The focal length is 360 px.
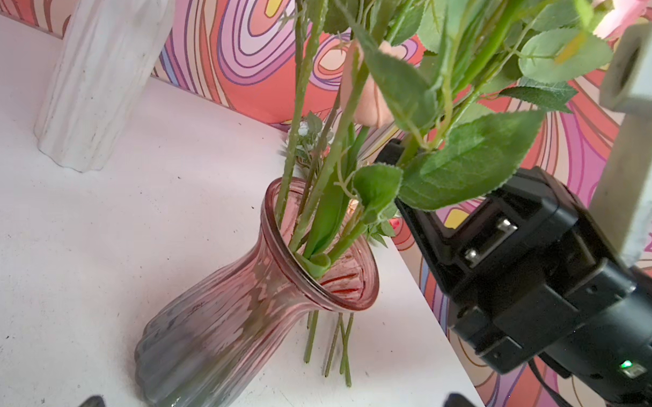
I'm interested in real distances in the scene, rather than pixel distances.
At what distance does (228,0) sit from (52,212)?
453 mm

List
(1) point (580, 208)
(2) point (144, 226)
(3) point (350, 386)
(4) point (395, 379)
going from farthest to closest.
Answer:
(4) point (395, 379)
(3) point (350, 386)
(2) point (144, 226)
(1) point (580, 208)

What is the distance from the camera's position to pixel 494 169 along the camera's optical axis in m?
0.161

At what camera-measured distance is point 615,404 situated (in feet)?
0.657

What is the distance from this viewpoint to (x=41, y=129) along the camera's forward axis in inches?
13.98

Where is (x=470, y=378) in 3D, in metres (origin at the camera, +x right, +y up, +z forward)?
(0.294, -0.344, 0.797)

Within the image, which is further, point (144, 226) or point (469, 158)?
point (144, 226)

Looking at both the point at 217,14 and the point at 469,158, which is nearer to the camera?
the point at 469,158

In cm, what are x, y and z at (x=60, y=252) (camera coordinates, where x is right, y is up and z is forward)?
(-25.7, -4.4, 31.3)

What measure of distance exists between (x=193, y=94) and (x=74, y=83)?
0.395m

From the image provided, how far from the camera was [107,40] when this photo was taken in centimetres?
30.1

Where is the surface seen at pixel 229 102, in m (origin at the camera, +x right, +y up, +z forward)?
(-0.210, 0.203, 0.756)

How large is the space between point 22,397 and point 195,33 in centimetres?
57.2

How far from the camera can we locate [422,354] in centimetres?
67.3

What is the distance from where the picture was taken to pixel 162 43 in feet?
1.095

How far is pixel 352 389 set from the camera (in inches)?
19.33

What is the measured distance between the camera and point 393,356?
23.85 inches

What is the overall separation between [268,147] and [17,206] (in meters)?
0.475

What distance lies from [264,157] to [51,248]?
1.426 feet

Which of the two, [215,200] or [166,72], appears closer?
[215,200]

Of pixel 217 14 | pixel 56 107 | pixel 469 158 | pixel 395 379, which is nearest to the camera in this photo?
pixel 469 158

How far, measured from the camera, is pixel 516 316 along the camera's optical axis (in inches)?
6.83

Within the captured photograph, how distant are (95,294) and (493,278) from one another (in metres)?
0.330
